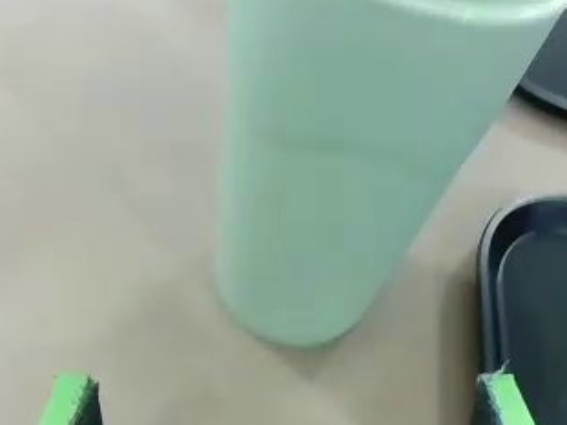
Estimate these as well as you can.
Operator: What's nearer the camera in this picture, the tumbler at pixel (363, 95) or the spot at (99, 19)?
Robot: tumbler at pixel (363, 95)
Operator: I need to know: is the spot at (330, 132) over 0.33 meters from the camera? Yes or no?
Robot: No.
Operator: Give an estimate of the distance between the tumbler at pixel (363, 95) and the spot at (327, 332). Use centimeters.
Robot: 12.6
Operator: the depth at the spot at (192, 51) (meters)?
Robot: 0.363
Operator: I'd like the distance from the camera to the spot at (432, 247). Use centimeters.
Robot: 30.1
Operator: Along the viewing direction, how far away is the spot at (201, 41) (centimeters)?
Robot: 37.0
